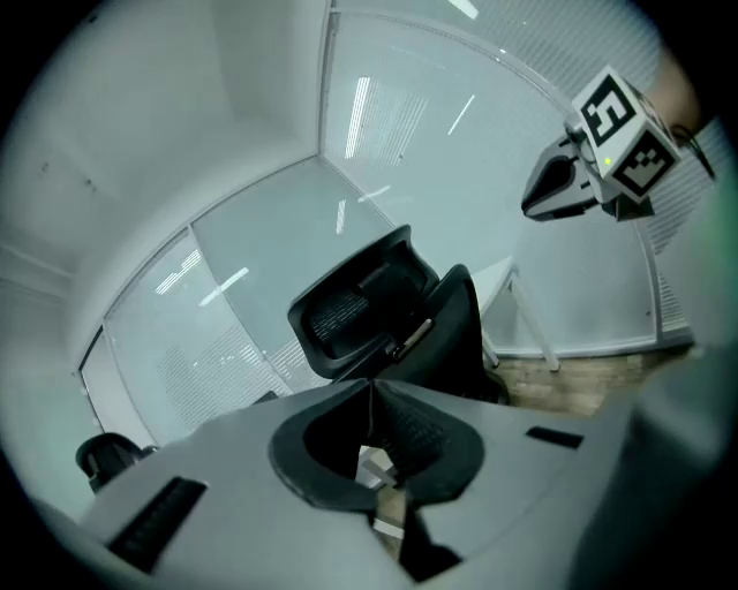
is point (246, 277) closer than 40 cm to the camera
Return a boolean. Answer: False
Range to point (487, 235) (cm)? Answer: 77.6
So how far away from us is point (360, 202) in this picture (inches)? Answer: 52.0
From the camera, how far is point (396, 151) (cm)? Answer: 84.3
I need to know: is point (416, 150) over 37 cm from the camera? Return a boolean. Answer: True
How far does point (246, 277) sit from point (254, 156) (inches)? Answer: 44.9
